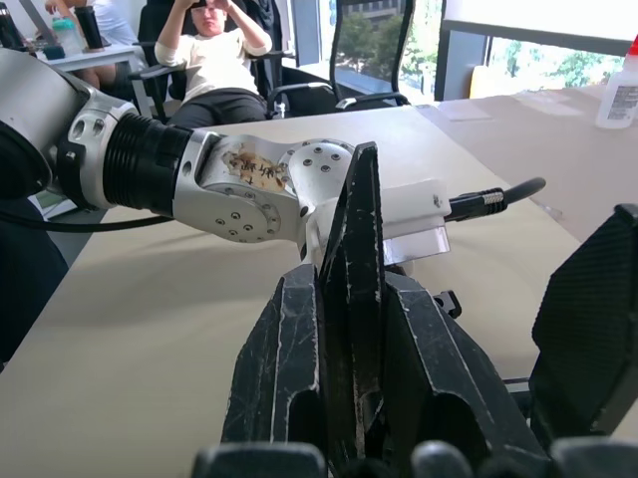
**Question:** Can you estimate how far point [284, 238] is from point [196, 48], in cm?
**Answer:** 184.5 cm.

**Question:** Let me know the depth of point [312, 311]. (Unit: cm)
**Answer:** 6.9 cm.

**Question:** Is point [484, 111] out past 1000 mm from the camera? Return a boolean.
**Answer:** False

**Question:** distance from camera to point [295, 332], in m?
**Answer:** 0.065 m.

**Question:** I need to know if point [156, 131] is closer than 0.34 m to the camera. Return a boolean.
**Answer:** True

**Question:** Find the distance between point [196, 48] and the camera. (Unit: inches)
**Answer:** 70.4 in.

